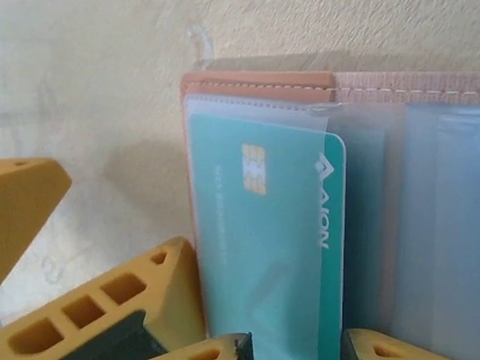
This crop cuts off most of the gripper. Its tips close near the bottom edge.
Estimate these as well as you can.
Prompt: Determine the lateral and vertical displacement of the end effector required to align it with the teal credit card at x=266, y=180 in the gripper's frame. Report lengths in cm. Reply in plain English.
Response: 0.7 cm to the left and 3.1 cm up in the end effector's frame.

